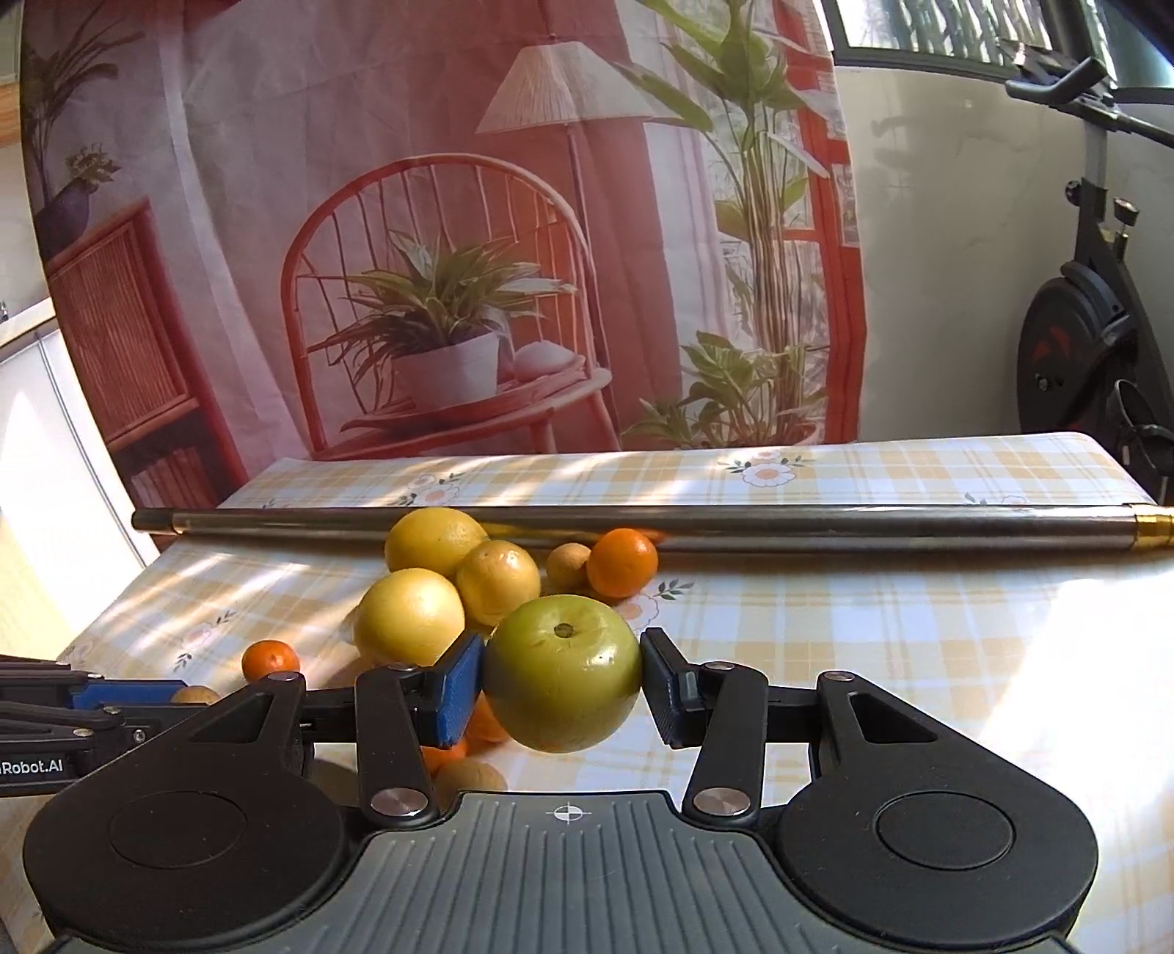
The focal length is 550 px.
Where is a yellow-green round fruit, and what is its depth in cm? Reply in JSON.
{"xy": [560, 664], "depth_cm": 11.9}
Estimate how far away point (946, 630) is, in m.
0.213
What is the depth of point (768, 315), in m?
0.756
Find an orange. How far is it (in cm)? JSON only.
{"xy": [621, 564], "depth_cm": 28.2}
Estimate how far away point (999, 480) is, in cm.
29.7
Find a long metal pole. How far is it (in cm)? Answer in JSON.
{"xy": [780, 528], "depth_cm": 28.0}
